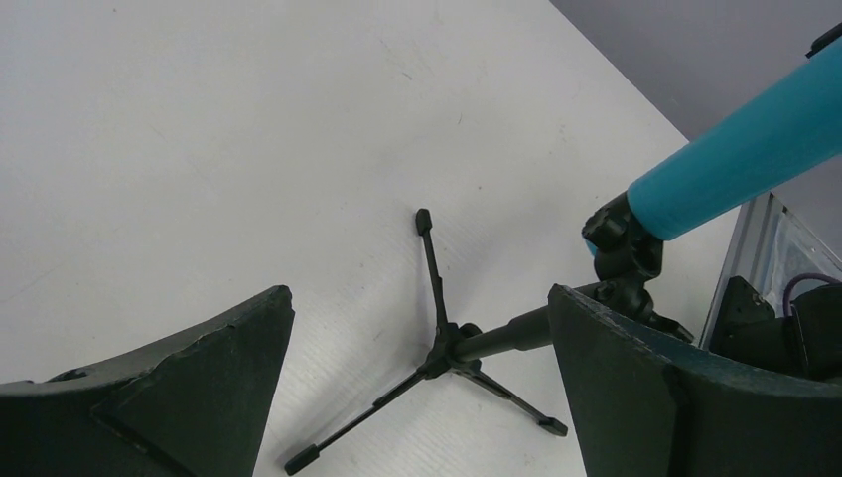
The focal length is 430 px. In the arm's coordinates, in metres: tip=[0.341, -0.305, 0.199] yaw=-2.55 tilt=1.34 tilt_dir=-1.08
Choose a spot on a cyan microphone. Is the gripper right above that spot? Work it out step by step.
Cyan microphone: at (744, 159)
Where the gripper would land: (322, 369)
Offset right in the picture ~ 0.101 m
Offset up in the picture ~ 0.047 m
Picture right, in the arm's axes = (cos(yaw), sin(yaw)) = (cos(-2.55), sin(-2.55)) = (-0.830, -0.558)
Picture up, in the arm's axes = (-sin(yaw), cos(yaw)) = (0.558, -0.830)
Move = offset right * picture right + offset up * picture up = 0.101 * (-0.830, -0.558) + 0.047 * (0.558, -0.830) = (-0.058, -0.095) m
New position = tip + move = (0.341, -0.305) + (-0.058, -0.095) = (0.283, -0.400) m
Length of the move = sqrt((-0.058)**2 + (-0.095)**2) = 0.111 m
Lined up (within 0.02 m)? 0.111 >= 0.02, so no
